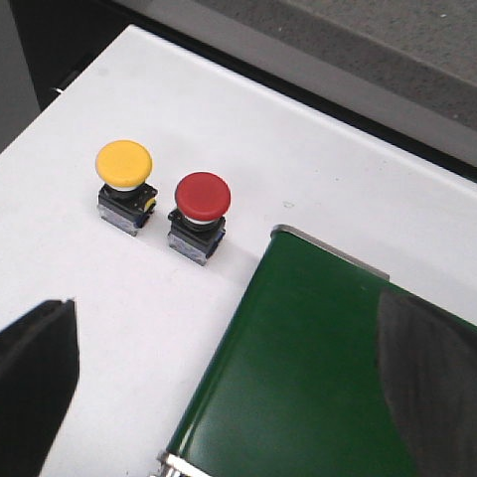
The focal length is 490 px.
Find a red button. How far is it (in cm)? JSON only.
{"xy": [202, 194], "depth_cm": 32.4}
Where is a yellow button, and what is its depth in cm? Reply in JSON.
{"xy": [122, 163], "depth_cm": 32.9}
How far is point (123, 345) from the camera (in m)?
0.341
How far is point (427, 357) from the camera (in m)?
0.091
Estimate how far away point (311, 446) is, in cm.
26.3
